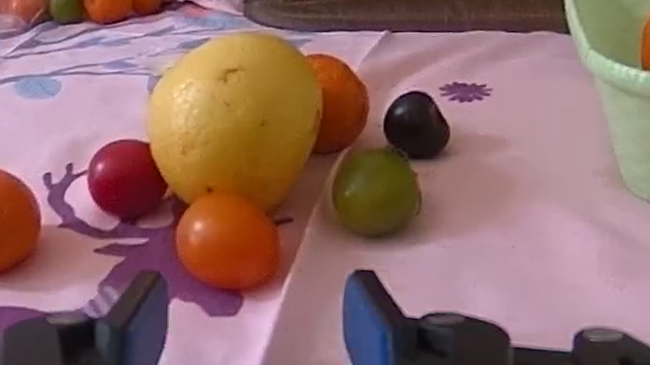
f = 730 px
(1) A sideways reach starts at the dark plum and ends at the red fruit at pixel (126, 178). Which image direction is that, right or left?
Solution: Left
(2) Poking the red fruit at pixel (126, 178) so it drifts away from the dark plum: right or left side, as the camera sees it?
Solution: Right
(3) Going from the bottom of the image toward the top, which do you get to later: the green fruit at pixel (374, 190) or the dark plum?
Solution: The dark plum
